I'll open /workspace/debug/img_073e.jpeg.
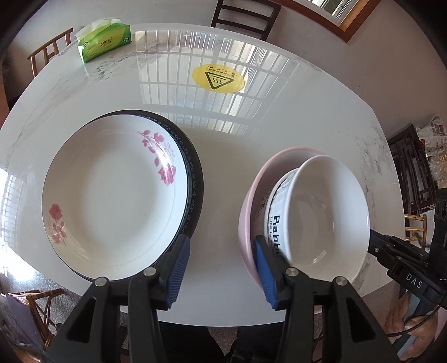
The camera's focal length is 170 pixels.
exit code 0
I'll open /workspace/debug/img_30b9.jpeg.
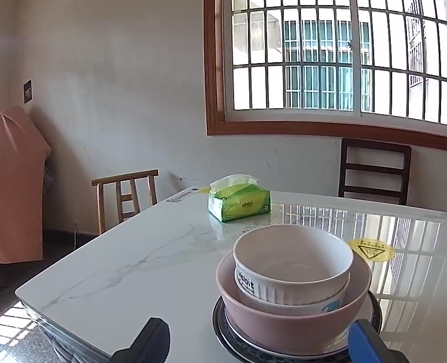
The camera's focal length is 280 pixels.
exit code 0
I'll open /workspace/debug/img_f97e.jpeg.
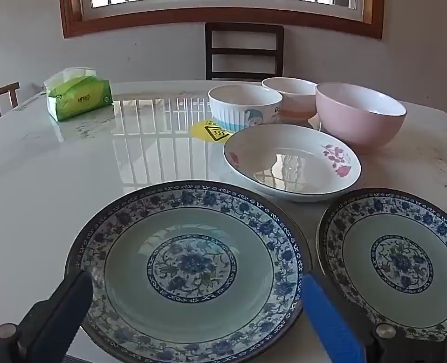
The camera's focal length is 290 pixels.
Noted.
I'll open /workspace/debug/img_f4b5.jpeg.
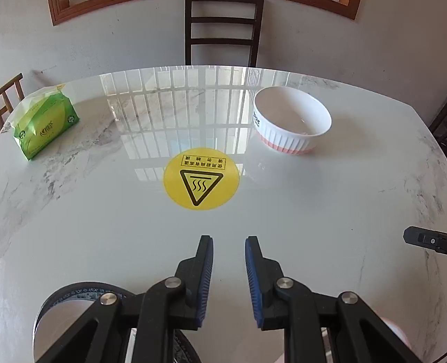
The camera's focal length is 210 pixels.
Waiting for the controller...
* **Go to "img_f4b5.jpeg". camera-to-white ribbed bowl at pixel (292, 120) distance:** 0.32 m
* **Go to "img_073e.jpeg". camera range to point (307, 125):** 0.27 m
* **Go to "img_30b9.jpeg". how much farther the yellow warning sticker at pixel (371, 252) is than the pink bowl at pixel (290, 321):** 0.27 m
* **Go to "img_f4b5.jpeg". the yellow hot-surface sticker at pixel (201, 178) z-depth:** 0.27 m
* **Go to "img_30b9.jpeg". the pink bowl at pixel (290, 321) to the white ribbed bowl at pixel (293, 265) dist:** 0.10 m
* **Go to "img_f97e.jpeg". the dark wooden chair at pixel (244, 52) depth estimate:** 1.17 m
